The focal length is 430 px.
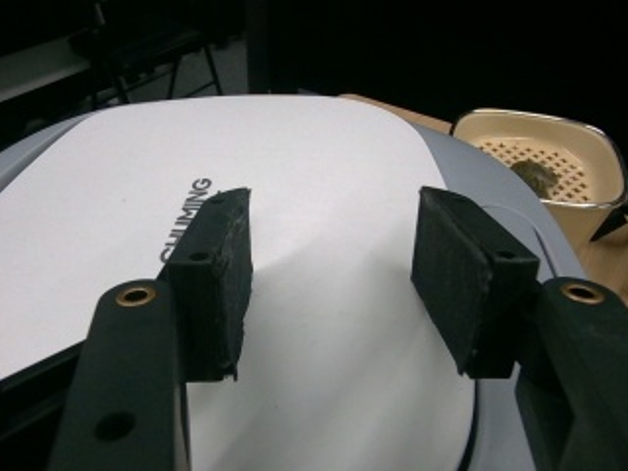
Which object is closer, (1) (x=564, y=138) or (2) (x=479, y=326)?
(2) (x=479, y=326)

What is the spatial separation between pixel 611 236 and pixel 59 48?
6.551 feet

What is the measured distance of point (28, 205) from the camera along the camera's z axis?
0.449 feet

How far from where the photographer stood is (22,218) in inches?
5.19

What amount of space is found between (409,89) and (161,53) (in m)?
0.958

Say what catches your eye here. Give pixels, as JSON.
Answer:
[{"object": "flat white lid", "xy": [283, 197]}]

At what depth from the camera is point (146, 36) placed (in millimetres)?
1598

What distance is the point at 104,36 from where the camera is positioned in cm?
159.6

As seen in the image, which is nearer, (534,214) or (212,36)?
(534,214)

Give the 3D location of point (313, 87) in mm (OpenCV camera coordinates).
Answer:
(-4, -577, 1658)

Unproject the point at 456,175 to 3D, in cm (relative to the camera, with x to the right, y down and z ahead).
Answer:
(5.0, -2.1, 15.1)

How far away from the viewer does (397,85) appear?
4.536ft

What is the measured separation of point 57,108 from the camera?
6.607 ft

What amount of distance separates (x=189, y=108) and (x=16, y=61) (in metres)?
1.936

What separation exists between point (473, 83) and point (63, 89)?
6.052 feet

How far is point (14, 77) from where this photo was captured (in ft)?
5.297

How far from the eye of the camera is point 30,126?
1956 millimetres
